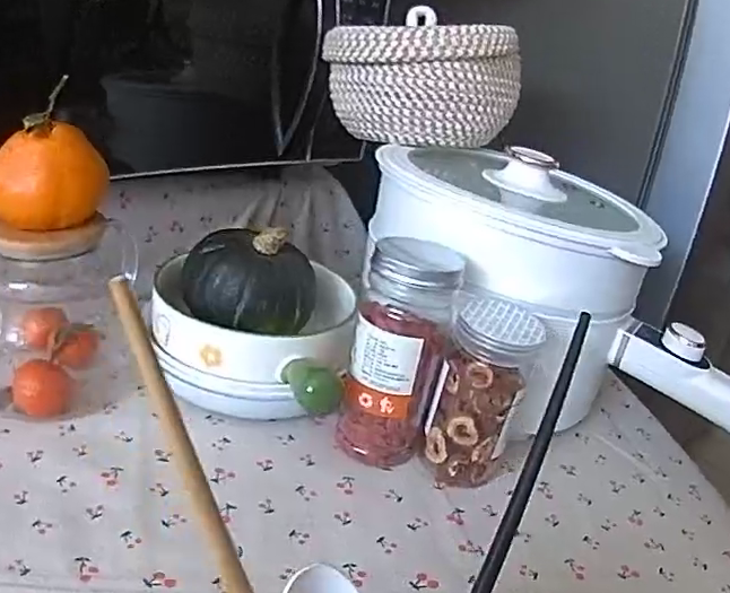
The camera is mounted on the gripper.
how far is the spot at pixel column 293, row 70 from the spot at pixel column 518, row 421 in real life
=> It's about 39.8 cm.
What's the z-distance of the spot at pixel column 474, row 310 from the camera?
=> It's about 44.8 cm away.
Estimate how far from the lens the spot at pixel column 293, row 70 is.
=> 66.6 cm or so.
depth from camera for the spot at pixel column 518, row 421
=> About 51.3 cm.
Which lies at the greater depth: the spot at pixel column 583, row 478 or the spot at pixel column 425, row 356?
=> I'd go with the spot at pixel column 583, row 478.
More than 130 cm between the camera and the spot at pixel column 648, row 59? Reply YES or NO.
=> NO.
